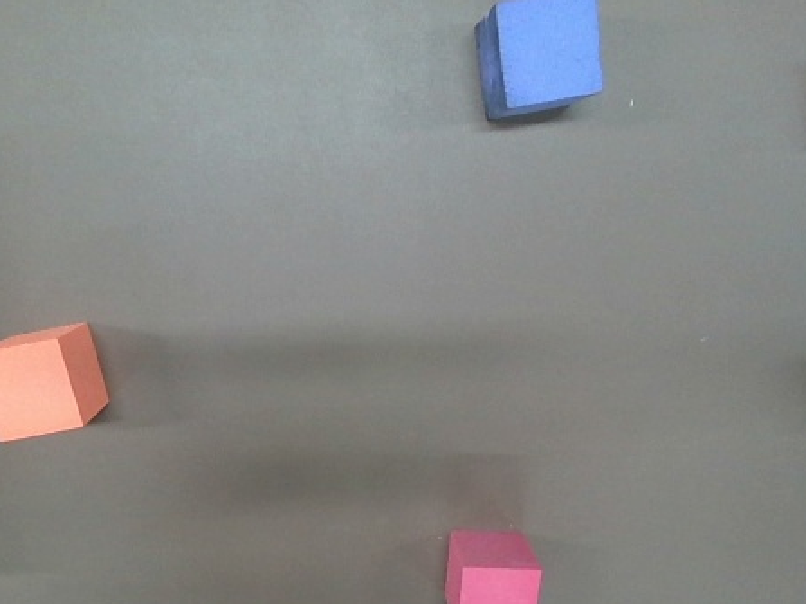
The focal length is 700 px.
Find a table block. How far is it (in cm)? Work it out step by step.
Location: (40, 379)
Edges: (28, 334), (54, 431)
Size in pixels = sqrt((54 - 28)^2 + (431 - 334)^2) = 100 px
True size ≈ 6.7 cm
Depth = focal length * true size / size in pixels = 700 * 6.7 / 100 = 46.9 cm
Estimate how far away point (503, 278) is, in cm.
50.3
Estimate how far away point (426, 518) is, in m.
0.558
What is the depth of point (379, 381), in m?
0.524
